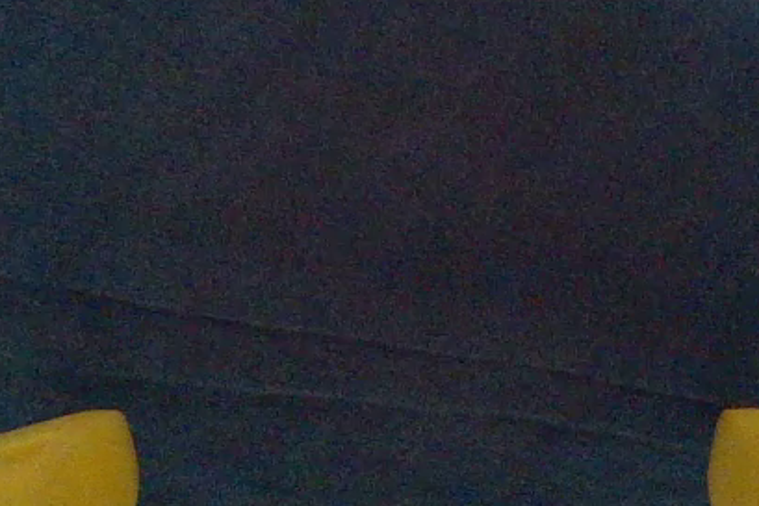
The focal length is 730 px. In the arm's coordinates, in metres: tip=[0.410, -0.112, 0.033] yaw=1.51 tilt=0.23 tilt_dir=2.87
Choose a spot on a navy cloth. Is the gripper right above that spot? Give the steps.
Navy cloth: at (420, 195)
Where the gripper would land: (417, 401)
Error right in the image ≈ 0.001 m
Error up in the image ≈ 0.031 m
Image right, in the arm's axes = (cos(yaw), sin(yaw)) = (cos(1.51), sin(1.51)) = (0.061, 0.998)
Image up, in the arm's axes = (-sin(yaw), cos(yaw)) = (-0.998, 0.061)
Move = error right × image right + error up × image up = 0.001 × (0.061, 0.998) + 0.031 × (-0.998, 0.061) = (-0.031, 0.003) m
Target = tip + move = (0.410, -0.112) + (-0.031, 0.003) = (0.379, -0.109) m
Distance to move = √((-0.031)² + 0.003²) = 0.031 m
Lined up (within 0.02 m)? 0.031 ≥ 0.02, so no
